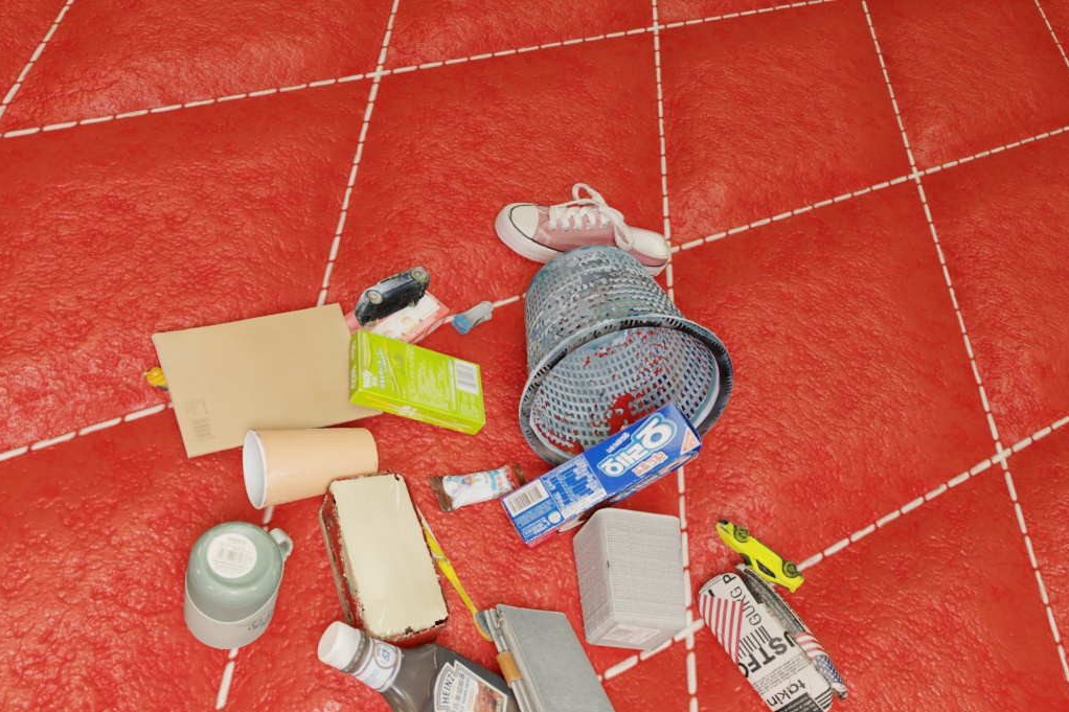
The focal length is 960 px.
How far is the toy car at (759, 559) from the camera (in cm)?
103.5
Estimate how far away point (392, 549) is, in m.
0.876
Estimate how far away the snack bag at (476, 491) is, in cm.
101.9
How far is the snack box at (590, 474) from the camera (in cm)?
98.3
